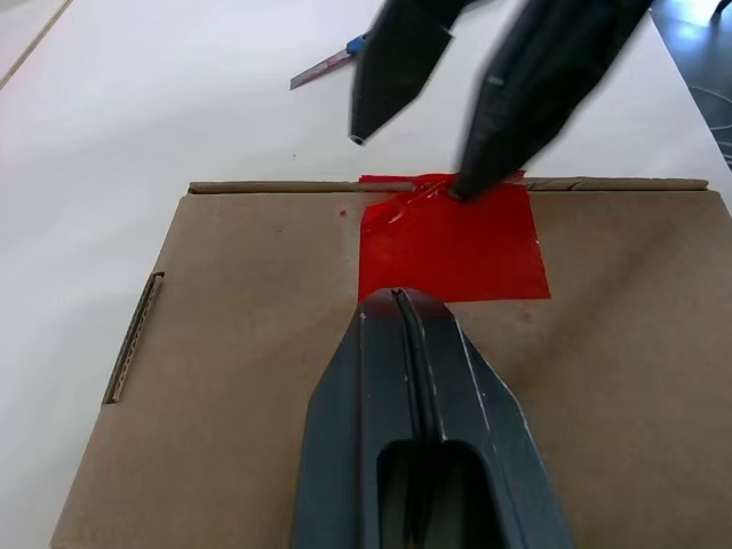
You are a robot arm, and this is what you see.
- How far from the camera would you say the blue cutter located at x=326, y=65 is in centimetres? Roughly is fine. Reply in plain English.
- Relative to the camera, the blue cutter located at x=326, y=65 sits at a depth of 27 centimeters.
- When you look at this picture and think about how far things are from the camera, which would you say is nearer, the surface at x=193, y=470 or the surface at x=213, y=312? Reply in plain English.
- Of the surface at x=193, y=470 and the surface at x=213, y=312, nearest the camera position is the surface at x=193, y=470.
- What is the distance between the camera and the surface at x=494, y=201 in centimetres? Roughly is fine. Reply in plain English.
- The z-distance from the camera to the surface at x=494, y=201 is 12 centimeters.
